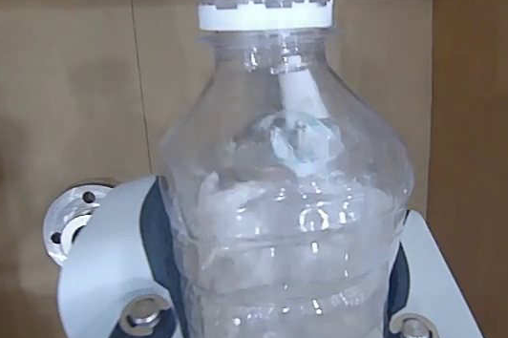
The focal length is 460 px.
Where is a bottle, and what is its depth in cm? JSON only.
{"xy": [285, 181], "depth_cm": 9.4}
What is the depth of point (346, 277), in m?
0.10
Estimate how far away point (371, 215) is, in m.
0.10
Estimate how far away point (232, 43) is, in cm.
9.8
